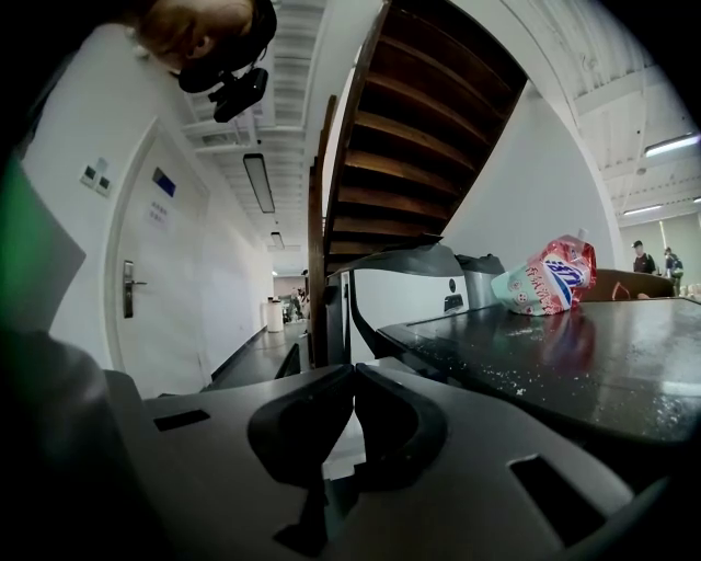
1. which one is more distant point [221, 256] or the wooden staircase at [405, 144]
point [221, 256]
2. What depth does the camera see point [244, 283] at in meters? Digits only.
2.96
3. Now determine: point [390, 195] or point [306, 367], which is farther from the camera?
point [306, 367]
